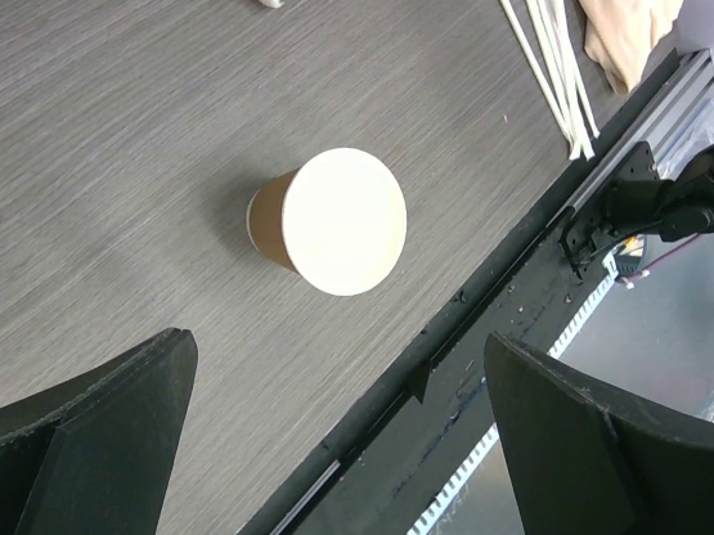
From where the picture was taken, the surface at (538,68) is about 523mm away.
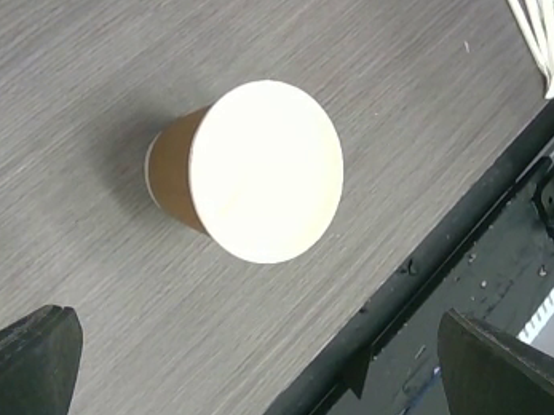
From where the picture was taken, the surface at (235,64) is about 398mm away.
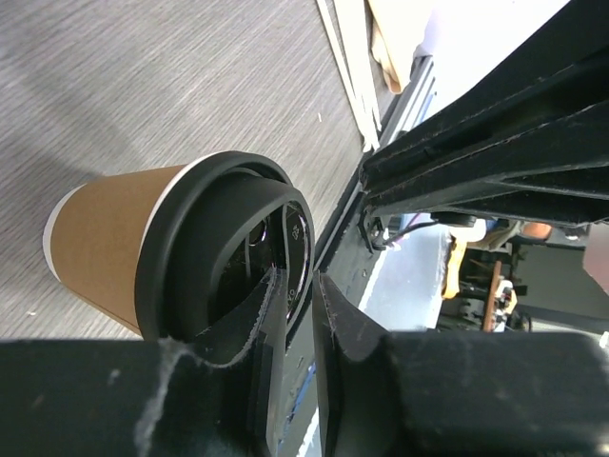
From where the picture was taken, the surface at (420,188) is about 110mm away.
